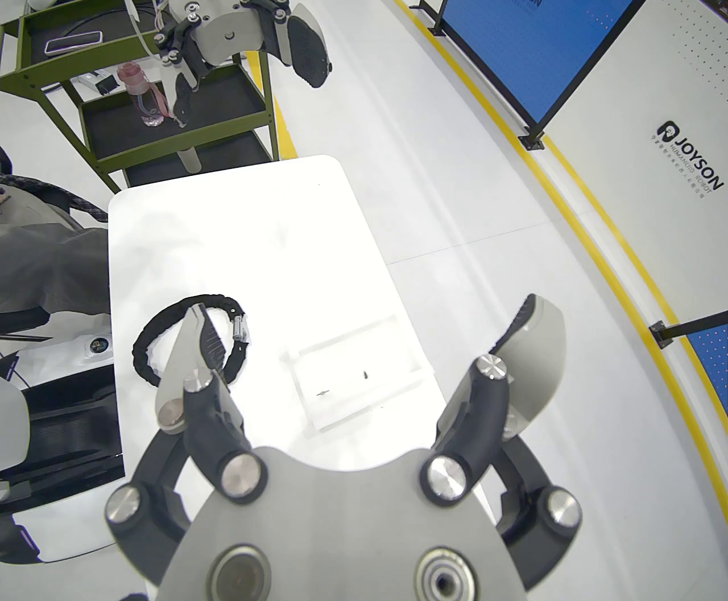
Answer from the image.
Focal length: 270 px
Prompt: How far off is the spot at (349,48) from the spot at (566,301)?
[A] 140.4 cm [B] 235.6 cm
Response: [B] 235.6 cm

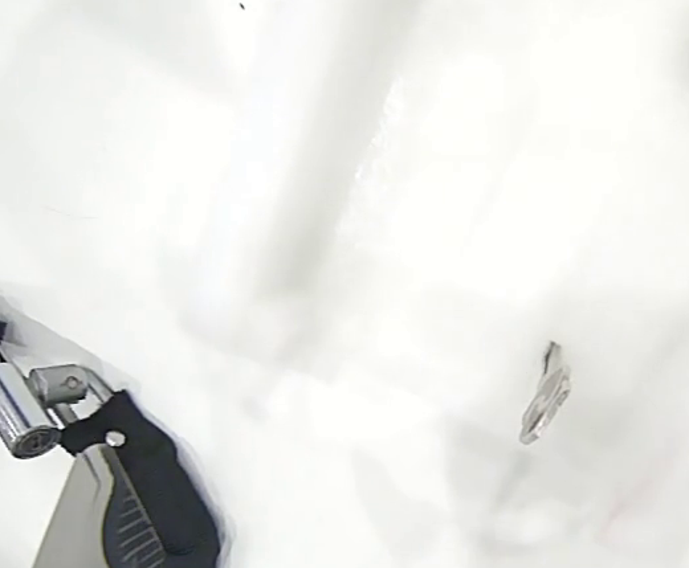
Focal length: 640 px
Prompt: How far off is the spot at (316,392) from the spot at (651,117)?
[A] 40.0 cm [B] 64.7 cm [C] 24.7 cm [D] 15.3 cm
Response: [D] 15.3 cm

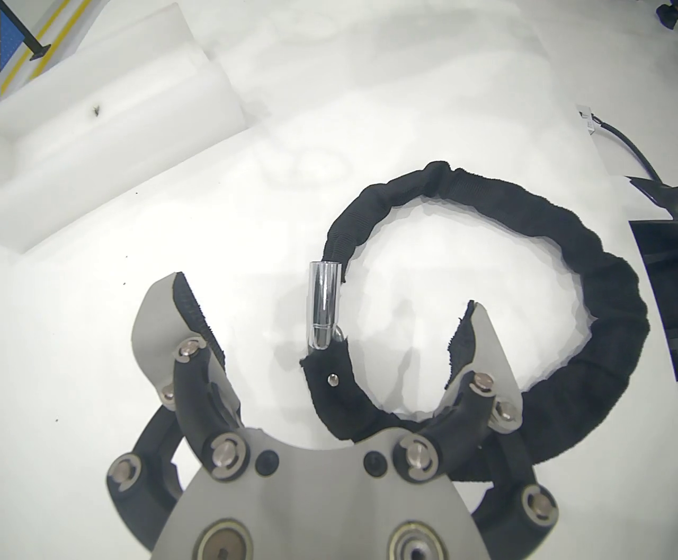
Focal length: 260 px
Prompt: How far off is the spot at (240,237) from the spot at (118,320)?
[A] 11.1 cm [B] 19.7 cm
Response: [A] 11.1 cm

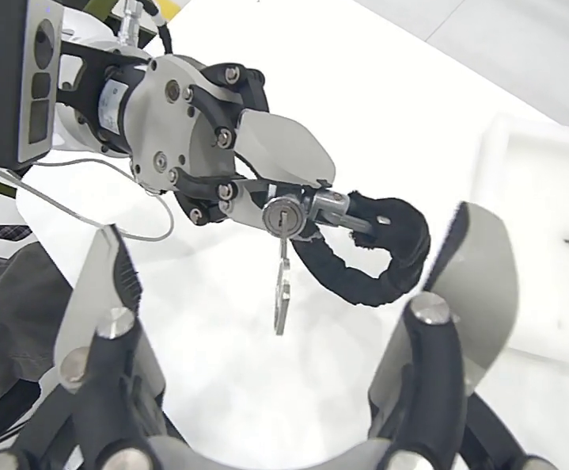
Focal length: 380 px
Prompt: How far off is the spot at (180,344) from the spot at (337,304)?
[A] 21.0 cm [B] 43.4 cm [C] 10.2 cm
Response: [A] 21.0 cm

